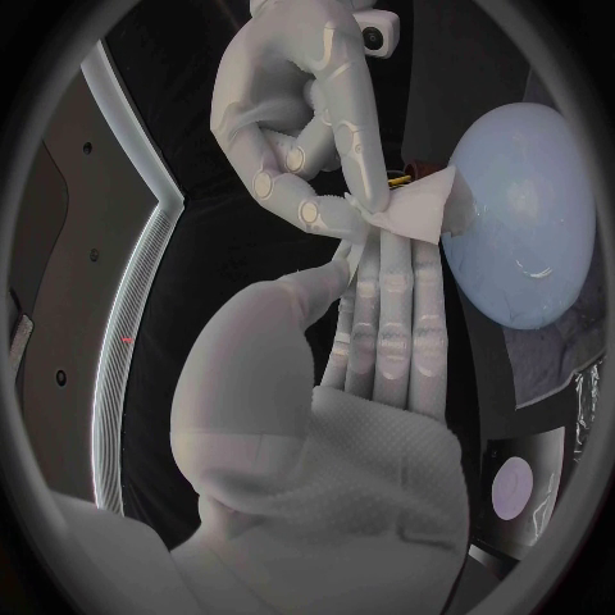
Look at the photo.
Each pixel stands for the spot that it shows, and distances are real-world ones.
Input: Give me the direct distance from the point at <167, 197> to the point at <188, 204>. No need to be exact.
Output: Roughly 20 centimetres.
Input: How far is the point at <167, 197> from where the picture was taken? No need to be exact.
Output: Roughly 93 centimetres.
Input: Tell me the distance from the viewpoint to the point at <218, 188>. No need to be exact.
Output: Roughly 107 centimetres.
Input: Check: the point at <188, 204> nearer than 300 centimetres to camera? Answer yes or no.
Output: Yes.
